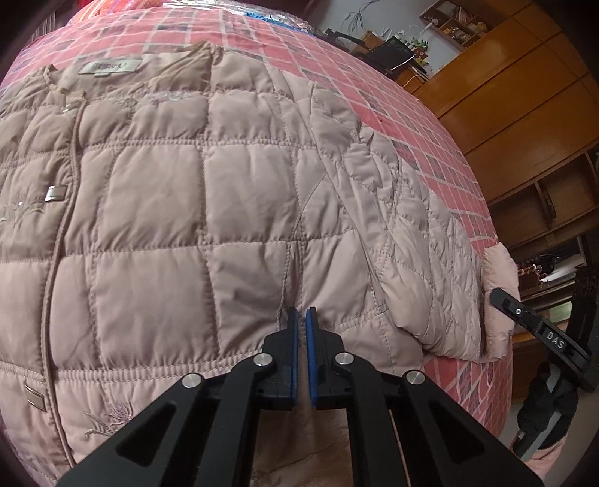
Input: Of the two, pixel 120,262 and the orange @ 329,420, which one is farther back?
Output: This photo doesn't show any orange.
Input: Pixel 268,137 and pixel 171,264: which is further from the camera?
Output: Pixel 268,137.
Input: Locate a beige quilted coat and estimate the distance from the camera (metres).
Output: 179,209, 0.107 m
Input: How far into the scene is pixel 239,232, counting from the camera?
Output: 0.118 m.
